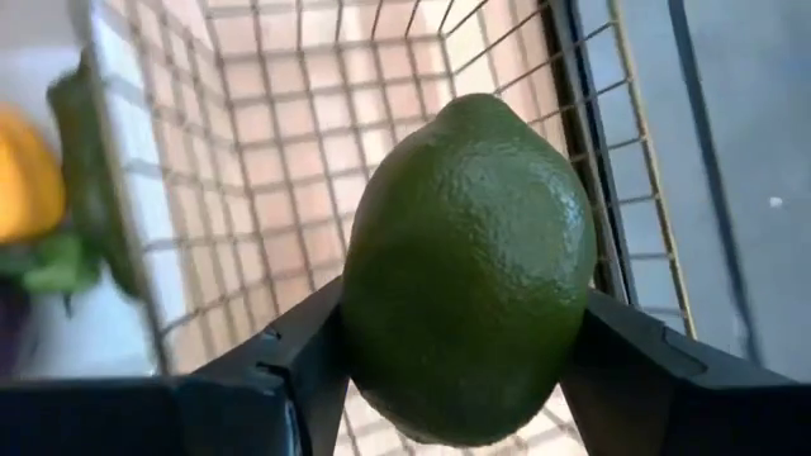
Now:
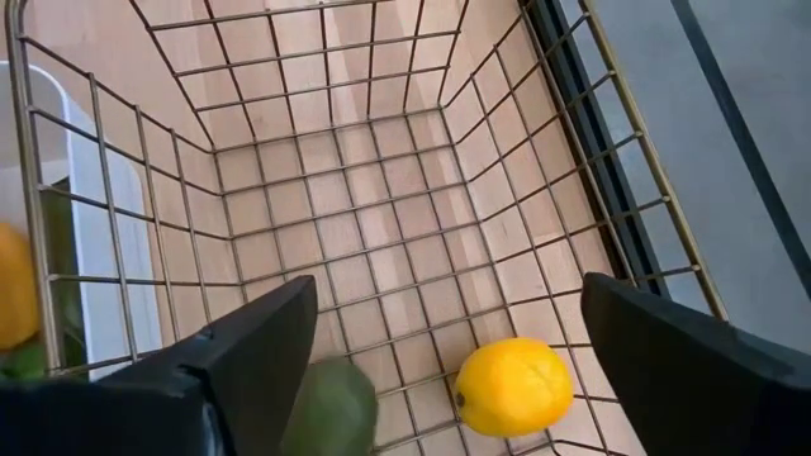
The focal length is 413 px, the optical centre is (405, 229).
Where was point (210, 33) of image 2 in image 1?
out of view
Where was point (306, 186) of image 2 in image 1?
[310, 101]
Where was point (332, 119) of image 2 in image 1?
[338, 36]
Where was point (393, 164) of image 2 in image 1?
[394, 87]
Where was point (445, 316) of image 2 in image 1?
hidden
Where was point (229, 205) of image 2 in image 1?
[236, 113]
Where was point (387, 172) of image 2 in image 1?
[388, 95]
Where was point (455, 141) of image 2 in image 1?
[454, 70]
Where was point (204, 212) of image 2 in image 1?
[211, 117]
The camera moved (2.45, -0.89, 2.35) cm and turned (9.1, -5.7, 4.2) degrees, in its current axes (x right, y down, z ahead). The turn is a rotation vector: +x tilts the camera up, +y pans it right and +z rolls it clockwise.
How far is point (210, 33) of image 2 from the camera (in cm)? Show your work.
In image 1: out of view, so can't triangulate
Estimated depth ≈ 27.9 cm
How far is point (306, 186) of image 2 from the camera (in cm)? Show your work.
In image 1: (310, 101)
Lens distortion: small
Corrected for the turn = (310, 101) rotated by (-9.1, 5.7, -4.2) degrees = (349, 177)
Shift in x = 349 − 306 = 43 px
Pixels from centre = 349 − 405 = -56 px
Depth = (focal length × move right − pixels from centre × move ahead) / shift = (413 × 2.45 − (-56) × 2.35) / 43 = (1011.85 − (-131.6)) / 43 = 1143.45 / 43 = 26.6 cm
